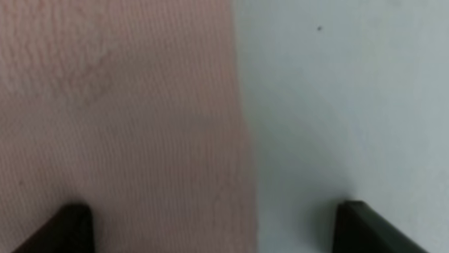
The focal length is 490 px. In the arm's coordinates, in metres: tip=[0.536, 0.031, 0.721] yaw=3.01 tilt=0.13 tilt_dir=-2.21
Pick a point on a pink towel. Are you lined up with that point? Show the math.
Pink towel: pixel (94, 85)
Spot straight below the gripper: (208, 221)
Offset right in the picture ≈ -0.027 m
Offset up in the picture ≈ 0.036 m
Picture right, in the arm's axes = (cos(yaw), sin(yaw)) = (cos(3.01), sin(3.01)) = (-0.991, 0.131)
Picture up, in the arm's axes = (-sin(yaw), cos(yaw)) = (-0.131, -0.991)
Move = offset right × picture right + offset up × picture up = -0.027 × (-0.991, 0.131) + 0.036 × (-0.131, -0.991) = (0.022, -0.039) m
Goal = tip + move = (0.536, 0.031) + (0.022, -0.039) = (0.558, -0.008) m
Distance to move = √(0.022² + (-0.039)²) = 0.045 m
Lined up (within 0.02 m)? 0.045 ≥ 0.02, so no
